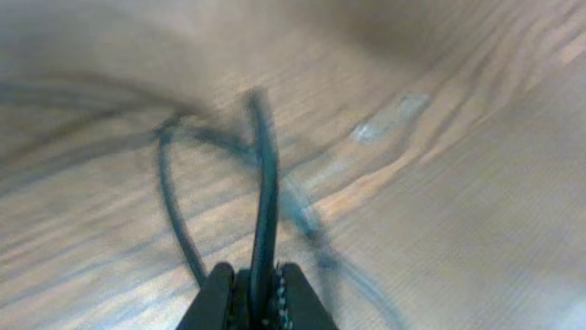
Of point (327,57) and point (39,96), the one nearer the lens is point (39,96).
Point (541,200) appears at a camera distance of sixteen inches.
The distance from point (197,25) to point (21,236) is seven inches.
